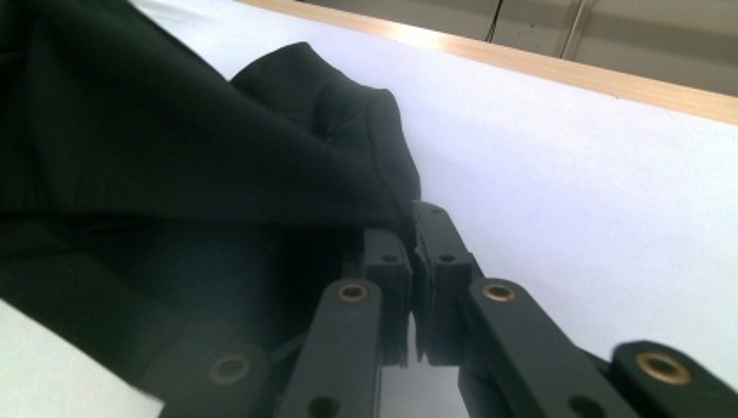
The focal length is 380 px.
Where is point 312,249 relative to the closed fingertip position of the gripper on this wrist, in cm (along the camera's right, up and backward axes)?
(-3.0, -0.9, -2.9)

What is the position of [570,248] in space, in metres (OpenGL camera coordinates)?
(0.099, -0.019, -0.185)

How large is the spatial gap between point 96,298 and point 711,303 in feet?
0.85

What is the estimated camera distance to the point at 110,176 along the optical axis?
175 mm

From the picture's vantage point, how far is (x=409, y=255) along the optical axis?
9.4 cm

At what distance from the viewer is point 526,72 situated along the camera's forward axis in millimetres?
367

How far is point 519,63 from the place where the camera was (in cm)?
38.0

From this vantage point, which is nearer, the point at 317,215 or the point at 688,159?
the point at 317,215

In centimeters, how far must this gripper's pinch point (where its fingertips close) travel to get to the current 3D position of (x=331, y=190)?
4.0

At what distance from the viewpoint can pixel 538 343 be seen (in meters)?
0.06

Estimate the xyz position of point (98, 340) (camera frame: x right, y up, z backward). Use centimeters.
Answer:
(-10.0, -4.9, -13.9)

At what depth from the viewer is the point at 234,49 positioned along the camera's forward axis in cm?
35.7

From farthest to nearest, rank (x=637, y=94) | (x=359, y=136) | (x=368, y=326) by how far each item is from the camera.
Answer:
(x=637, y=94)
(x=359, y=136)
(x=368, y=326)

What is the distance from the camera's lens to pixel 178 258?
0.515 ft

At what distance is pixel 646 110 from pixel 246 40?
352 millimetres

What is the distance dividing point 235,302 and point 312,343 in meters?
0.09

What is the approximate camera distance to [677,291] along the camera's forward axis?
16.7 centimetres

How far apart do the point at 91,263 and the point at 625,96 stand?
407mm

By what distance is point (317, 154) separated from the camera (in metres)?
0.15

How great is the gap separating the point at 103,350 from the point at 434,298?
0.13 m

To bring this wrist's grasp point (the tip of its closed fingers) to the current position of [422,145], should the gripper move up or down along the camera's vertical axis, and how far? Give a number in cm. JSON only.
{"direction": "up", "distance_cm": 4.8}

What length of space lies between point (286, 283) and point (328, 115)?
0.09 meters

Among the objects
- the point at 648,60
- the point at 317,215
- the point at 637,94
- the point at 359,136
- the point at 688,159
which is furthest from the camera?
the point at 648,60

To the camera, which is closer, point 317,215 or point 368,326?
point 368,326

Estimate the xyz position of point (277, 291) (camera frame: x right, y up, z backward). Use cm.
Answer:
(-3.3, -3.1, -13.9)

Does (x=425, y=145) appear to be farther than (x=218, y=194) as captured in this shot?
Yes

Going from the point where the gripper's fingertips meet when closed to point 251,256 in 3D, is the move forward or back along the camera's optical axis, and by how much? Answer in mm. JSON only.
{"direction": "forward", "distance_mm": 38}
